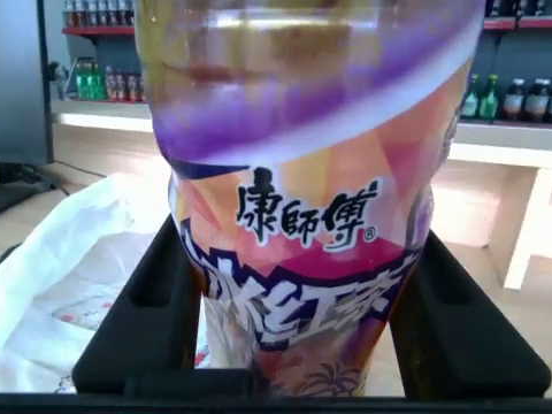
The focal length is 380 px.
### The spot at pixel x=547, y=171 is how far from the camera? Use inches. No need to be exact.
18 in

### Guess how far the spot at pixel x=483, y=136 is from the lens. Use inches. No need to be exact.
19 in

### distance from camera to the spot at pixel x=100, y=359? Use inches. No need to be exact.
3 in

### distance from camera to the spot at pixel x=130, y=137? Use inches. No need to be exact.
28 in

